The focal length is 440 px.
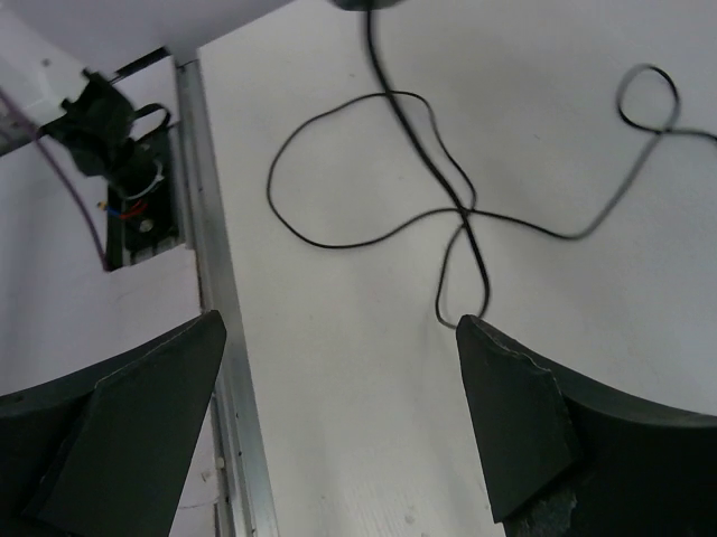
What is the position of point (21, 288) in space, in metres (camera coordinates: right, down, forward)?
(-0.440, 0.017, 0.566)

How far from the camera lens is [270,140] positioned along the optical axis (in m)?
0.561

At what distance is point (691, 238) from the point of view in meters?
0.350

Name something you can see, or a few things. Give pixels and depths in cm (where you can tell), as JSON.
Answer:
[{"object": "metal rail", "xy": [213, 280], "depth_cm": 47.9}, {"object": "cable", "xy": [466, 208]}]

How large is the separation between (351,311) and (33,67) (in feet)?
1.256

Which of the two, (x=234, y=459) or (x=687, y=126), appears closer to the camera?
(x=234, y=459)

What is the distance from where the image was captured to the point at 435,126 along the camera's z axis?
1.602 ft

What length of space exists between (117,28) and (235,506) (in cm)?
74.6

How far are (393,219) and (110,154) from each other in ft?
1.070

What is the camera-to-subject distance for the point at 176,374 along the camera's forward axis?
4.33 inches

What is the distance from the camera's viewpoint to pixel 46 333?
0.511 meters

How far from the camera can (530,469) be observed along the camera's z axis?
89mm

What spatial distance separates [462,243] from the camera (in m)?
0.409

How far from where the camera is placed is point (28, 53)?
1.350ft

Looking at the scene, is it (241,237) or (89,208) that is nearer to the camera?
(241,237)

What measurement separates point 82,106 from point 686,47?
0.626m

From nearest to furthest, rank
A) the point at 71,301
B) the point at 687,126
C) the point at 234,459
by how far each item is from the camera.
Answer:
1. the point at 234,459
2. the point at 687,126
3. the point at 71,301

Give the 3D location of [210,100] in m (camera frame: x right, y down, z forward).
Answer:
(-0.220, -0.260, 0.646)
